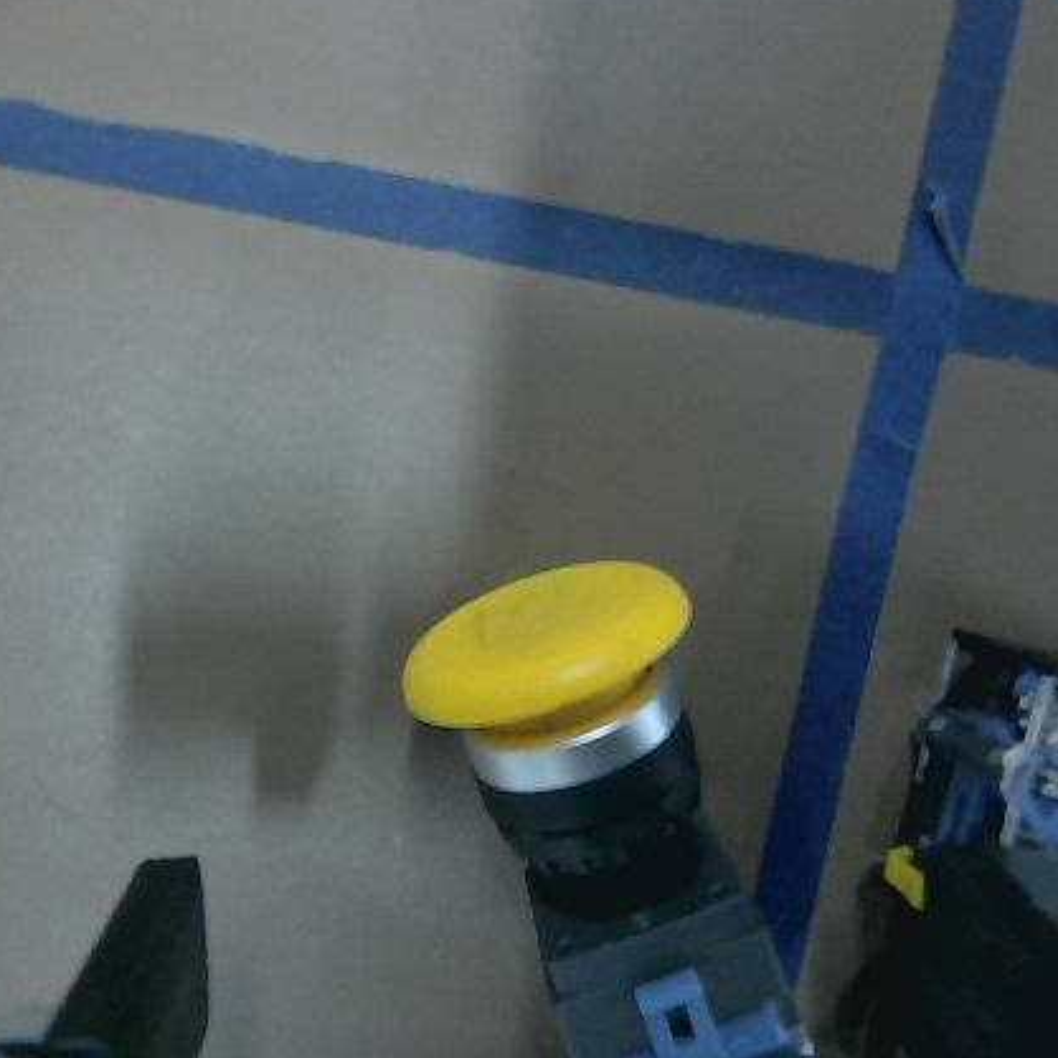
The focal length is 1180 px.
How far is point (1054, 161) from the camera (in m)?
0.18
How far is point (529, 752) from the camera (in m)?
0.14
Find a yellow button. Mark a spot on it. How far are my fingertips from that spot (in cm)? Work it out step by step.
Where the fingertips would meet: pixel (552, 878), depth ~ 16.0 cm
Yellow button: pixel (551, 640), depth ~ 14.4 cm
Ahead = object depth - fingertip depth = 14.4 - 16.0 = -1.6 cm
Right of the fingertips ~ -0.1 cm
Down from the fingertips ~ -3.5 cm
Total distance = sqrt(ahead**2 + right**2 + down**2) = sqrt((-1.6)**2 + (-0.1)**2 + (-3.5)**2) = 3.8 cm
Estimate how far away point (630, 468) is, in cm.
17.9
